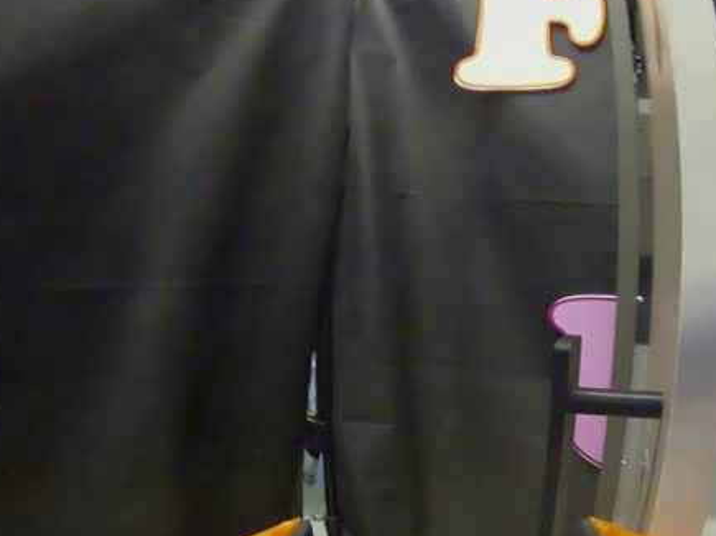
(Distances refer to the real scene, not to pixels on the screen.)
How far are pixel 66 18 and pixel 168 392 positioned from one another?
406mm

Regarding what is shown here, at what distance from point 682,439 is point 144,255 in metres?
0.459

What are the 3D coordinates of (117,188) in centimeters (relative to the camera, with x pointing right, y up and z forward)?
(-21.9, 8.3, 43.8)

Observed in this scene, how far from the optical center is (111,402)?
424 mm

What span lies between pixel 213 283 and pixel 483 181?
0.357m

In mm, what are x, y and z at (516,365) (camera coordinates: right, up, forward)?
(198, -140, 631)

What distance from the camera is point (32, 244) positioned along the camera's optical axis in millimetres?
371

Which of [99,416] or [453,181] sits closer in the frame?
[99,416]

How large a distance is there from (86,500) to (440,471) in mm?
477

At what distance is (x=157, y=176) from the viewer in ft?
1.552

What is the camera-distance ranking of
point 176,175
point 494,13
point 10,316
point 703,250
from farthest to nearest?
point 494,13 > point 176,175 > point 10,316 > point 703,250

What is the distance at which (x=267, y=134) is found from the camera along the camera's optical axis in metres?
0.588

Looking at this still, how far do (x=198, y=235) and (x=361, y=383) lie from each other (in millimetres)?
317

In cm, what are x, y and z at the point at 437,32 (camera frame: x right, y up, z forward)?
(9.8, 37.9, 66.9)

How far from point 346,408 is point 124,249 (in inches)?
15.30

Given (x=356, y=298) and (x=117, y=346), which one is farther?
(x=356, y=298)

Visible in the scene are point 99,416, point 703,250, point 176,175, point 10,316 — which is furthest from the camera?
point 176,175

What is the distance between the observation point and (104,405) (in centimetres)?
41.8

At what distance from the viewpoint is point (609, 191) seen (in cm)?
56.8

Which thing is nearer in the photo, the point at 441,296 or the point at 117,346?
the point at 117,346

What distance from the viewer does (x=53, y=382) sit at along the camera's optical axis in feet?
1.246

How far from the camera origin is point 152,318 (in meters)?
0.468

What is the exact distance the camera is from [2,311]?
347mm
